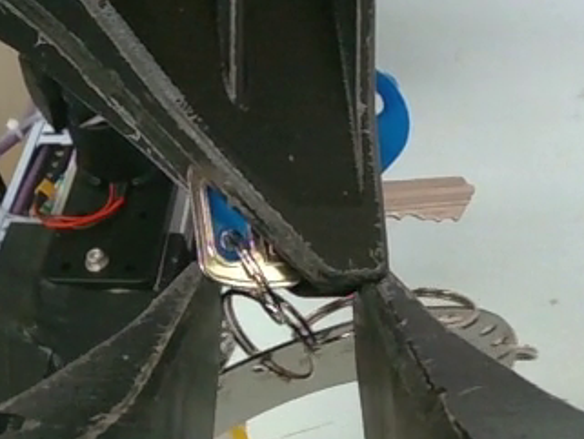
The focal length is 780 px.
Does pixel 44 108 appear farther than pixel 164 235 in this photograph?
No

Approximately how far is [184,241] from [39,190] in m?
0.106

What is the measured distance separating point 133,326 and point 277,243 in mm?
30

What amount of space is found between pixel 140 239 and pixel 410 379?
403 millimetres

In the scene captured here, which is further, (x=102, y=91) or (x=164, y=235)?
(x=164, y=235)

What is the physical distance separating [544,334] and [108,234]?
0.863ft

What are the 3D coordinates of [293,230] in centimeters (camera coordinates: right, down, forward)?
(0.0, 0.2, 12.4)

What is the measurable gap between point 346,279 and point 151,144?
0.133 feet

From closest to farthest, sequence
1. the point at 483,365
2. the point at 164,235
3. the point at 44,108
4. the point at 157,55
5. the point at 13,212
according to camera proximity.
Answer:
the point at 483,365
the point at 157,55
the point at 44,108
the point at 164,235
the point at 13,212

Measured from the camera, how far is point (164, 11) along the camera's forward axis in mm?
127

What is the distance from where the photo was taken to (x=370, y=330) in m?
0.112

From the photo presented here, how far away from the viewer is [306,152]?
12.8cm

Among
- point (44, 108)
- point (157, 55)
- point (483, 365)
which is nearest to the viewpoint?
point (483, 365)

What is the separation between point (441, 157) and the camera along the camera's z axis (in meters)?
0.512

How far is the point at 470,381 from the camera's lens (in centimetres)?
8.7

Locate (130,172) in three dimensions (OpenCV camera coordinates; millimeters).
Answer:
(-103, -30, 497)

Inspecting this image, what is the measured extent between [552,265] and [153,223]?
9.45 inches

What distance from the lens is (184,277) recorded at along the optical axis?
13.1 centimetres

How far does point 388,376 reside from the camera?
0.295 ft

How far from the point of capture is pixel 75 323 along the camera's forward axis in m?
0.453

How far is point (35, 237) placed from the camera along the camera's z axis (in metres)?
0.494

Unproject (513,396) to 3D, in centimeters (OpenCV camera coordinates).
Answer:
(2.3, 1.8, 8.3)

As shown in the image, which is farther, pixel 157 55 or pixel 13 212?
pixel 13 212
